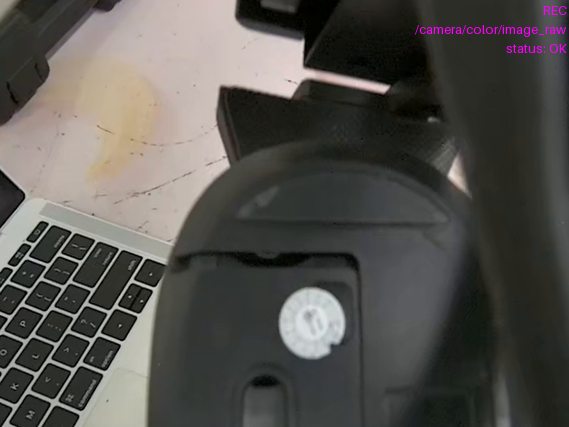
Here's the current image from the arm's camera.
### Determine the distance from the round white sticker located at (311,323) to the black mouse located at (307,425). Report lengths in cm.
1.4 cm.

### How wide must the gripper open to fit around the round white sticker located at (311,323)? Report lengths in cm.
1.0 cm.

